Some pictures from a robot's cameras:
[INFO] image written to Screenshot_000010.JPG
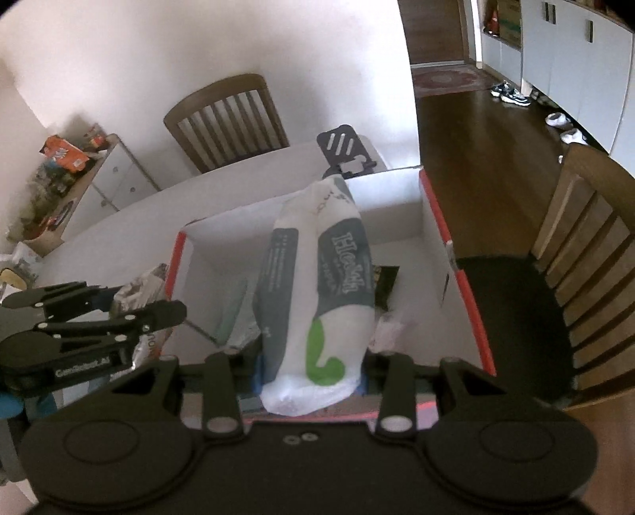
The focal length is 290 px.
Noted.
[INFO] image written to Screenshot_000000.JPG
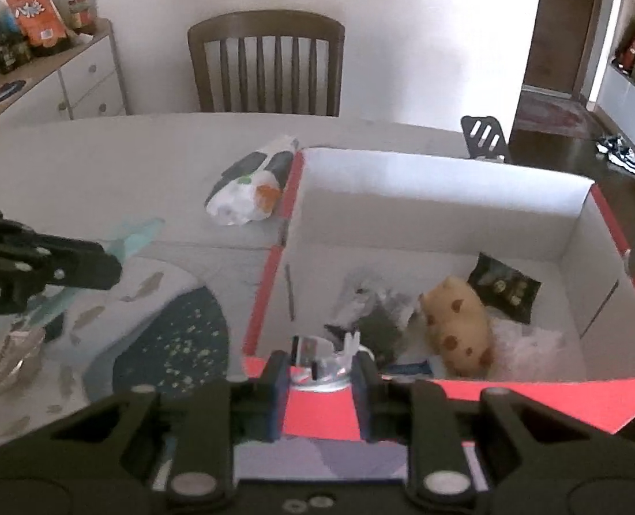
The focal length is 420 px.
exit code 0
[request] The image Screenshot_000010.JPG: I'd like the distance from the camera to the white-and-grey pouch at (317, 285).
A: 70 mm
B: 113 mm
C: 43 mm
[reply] B: 113 mm
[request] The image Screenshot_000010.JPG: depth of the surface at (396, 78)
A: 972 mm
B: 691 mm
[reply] A: 972 mm
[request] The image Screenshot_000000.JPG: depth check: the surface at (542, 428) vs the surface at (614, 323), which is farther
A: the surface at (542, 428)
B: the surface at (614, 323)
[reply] B: the surface at (614, 323)
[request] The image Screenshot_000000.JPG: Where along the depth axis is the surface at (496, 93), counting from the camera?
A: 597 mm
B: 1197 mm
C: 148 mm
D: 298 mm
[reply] B: 1197 mm
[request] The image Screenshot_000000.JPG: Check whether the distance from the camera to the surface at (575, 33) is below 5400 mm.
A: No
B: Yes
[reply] B: Yes
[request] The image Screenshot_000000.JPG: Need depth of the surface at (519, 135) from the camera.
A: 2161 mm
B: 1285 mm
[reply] A: 2161 mm
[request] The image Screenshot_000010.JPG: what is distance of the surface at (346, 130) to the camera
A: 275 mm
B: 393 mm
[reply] B: 393 mm
